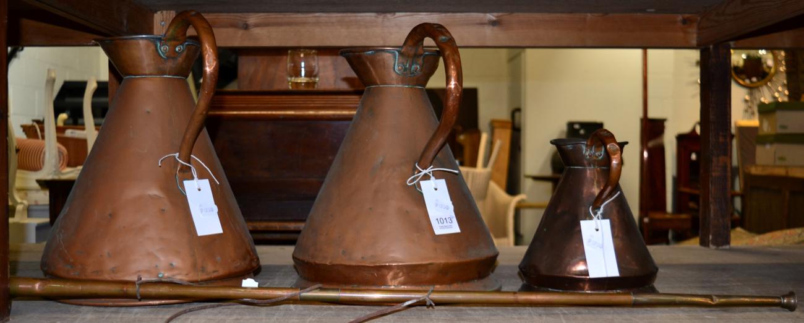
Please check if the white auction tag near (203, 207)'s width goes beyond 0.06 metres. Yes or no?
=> no
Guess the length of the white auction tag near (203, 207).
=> 0.08 metres
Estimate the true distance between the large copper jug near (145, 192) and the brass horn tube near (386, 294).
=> 0.38 metres
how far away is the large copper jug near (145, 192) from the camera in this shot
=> 1.56 metres
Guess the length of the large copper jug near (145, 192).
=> 0.42 metres
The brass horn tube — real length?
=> 1.08 metres
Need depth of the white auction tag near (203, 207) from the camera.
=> 1.58 metres
